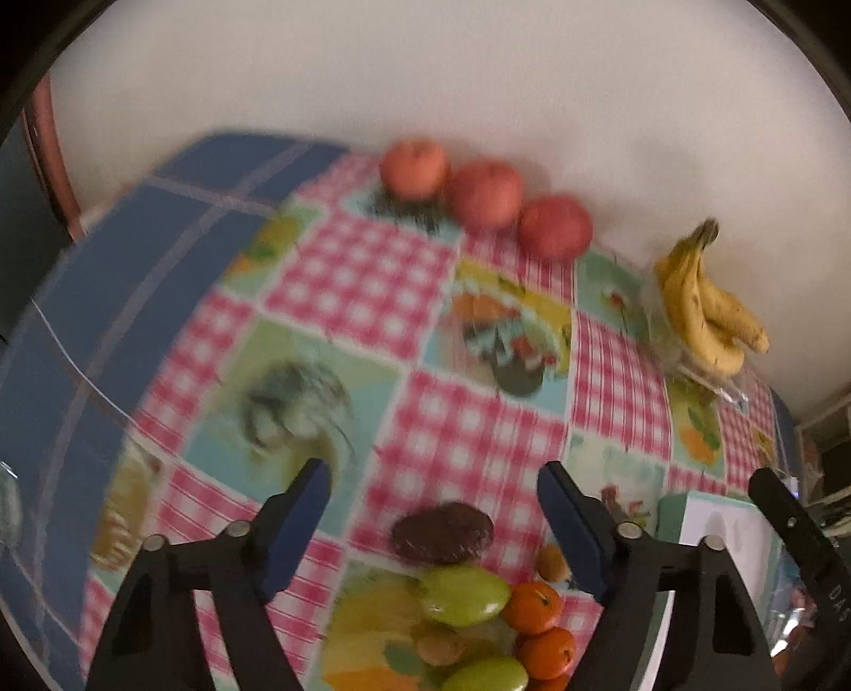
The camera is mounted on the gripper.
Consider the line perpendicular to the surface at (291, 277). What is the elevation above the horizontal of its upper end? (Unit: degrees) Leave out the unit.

90

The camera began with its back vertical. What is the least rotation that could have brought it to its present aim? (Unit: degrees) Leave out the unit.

58

